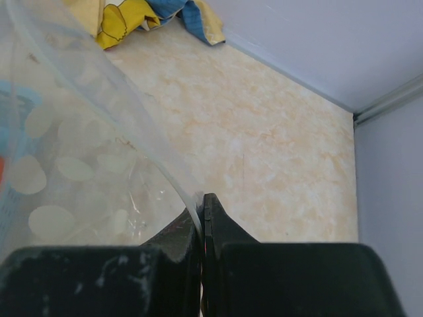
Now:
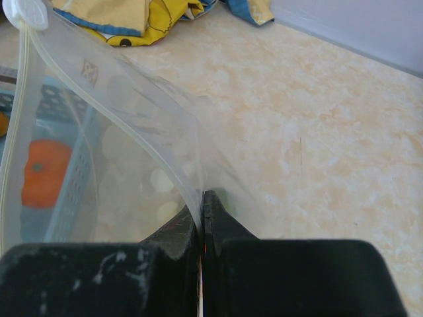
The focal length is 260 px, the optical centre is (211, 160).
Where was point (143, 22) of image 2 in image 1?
[95, 26]
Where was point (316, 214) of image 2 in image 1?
[254, 225]
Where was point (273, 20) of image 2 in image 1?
[224, 41]
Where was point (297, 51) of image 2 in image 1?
[244, 74]
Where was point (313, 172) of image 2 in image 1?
[253, 186]
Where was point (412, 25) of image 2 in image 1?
[336, 64]
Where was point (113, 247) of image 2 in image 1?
on the gripper
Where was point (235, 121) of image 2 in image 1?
[184, 135]
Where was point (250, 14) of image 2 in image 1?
[204, 33]
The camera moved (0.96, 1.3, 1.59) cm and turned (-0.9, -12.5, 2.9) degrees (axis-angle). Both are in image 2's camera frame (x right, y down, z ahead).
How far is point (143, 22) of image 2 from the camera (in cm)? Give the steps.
Match in image 1: (95, 26)
Lens distortion: small
Without the rotation = (95, 26) rotated by (0.9, 12.5, -2.9) degrees = (151, 35)
Disparity in y = 35 − 22 = 13 px
Pixels from centre = 35 − 160 = -125 px
Depth = (focal length × move down − pixels from centre × move ahead) / disparity = (260 × 1.3 − (-125) × 1.59) / 13 = (338 − (-198.75)) / 13 = 536.75 / 13 = 41.3 cm
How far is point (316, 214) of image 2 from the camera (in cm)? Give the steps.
Match in image 1: (254, 225)
Lens distortion: small
Without the rotation = (254, 225) rotated by (0.9, 12.5, -2.9) degrees = (319, 221)
Disparity in y = 221 − 214 = 7 px, too small to triangulate
Estimated depth ≈ 37.3 cm
